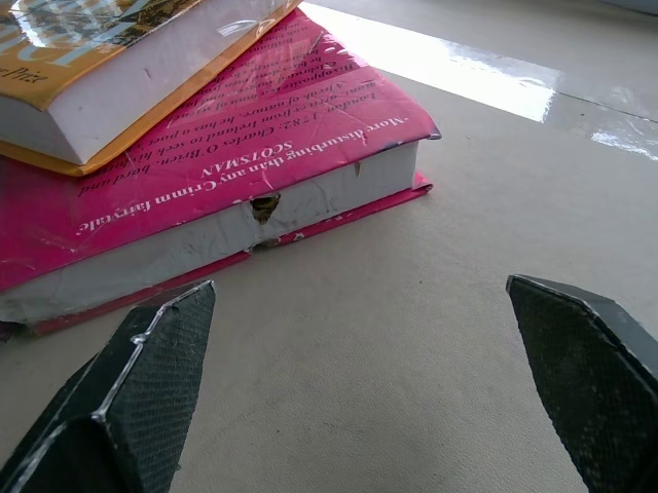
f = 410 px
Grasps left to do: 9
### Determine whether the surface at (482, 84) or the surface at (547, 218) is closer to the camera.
surface at (547, 218)

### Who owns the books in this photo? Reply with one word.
Unknown

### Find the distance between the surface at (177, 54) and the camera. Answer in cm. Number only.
16.1

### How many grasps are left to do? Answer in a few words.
9 grasps

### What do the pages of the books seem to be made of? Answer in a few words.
They seem to be paper.

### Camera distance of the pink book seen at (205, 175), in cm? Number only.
13.8

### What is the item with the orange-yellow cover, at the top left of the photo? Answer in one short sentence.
It is a thick book.

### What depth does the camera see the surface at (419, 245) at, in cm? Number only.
15.0

